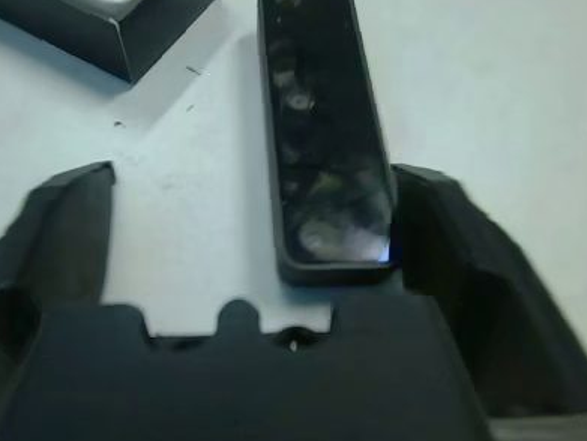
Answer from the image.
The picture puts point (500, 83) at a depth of 13.9 cm.
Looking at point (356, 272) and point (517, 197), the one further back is point (517, 197).
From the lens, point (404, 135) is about 12.8 cm away.
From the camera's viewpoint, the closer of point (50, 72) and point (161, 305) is point (161, 305).
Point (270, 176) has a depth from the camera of 11.1 cm.
